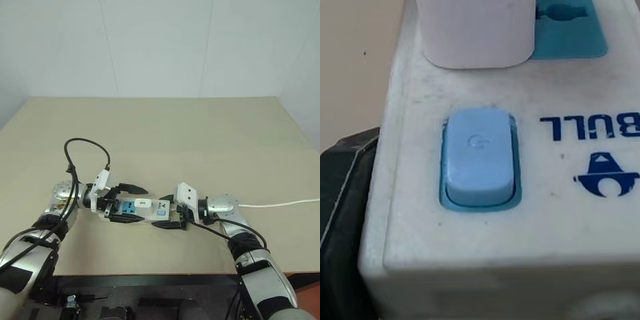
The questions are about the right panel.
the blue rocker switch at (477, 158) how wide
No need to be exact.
1 cm
